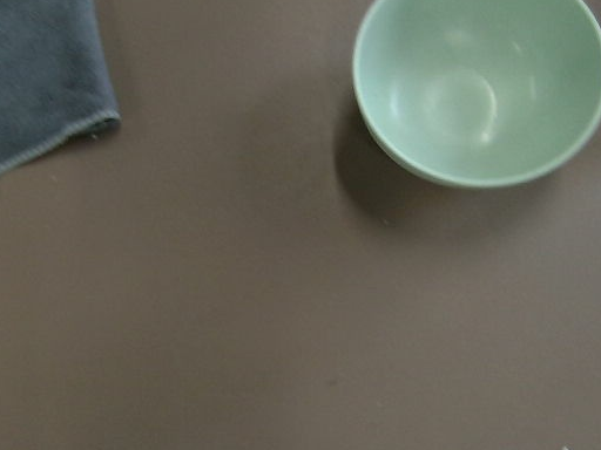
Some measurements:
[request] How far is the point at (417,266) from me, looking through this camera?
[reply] 33.0 cm, roughly.
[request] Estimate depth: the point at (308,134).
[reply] The camera is 34.6 cm from the point at (308,134).
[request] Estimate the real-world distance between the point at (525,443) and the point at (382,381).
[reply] About 8.6 cm.
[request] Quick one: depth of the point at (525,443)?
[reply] It's 31.0 cm away.
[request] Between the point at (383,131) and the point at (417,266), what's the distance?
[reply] Just about 8.5 cm.
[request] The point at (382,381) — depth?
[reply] Maybe 31.7 cm.
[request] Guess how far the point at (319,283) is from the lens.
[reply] Depth: 32.8 cm.
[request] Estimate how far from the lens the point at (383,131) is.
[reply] It's 30.3 cm away.
